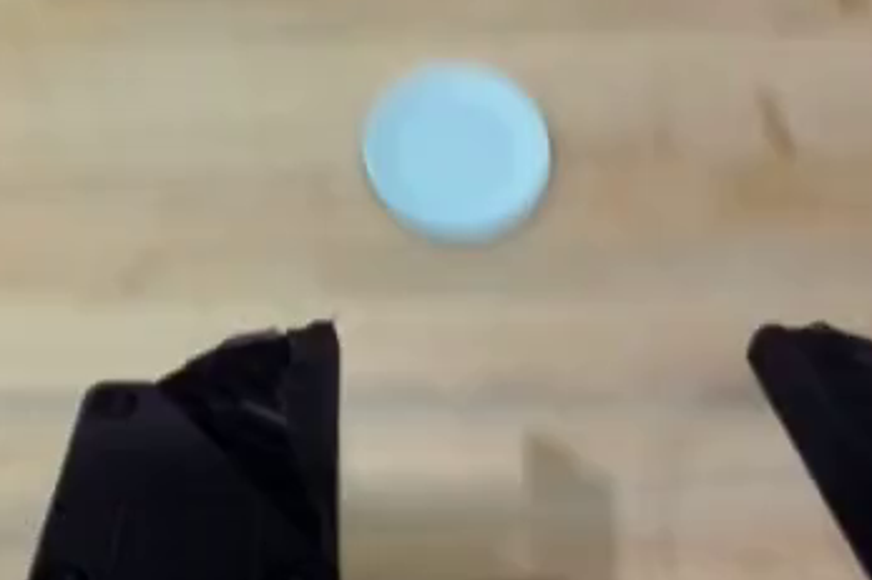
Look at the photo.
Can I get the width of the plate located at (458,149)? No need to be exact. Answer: The plate located at (458,149): about 5 in.
